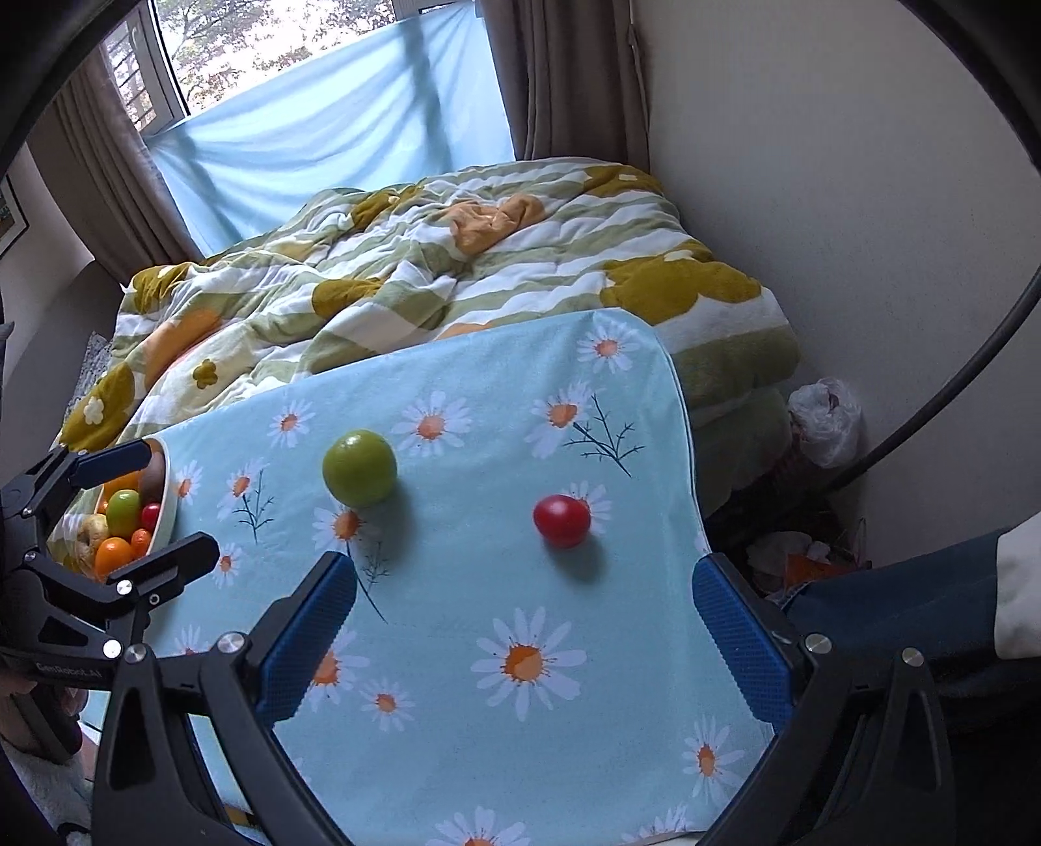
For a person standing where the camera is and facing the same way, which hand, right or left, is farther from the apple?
right
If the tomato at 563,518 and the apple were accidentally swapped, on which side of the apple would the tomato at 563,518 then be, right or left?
left
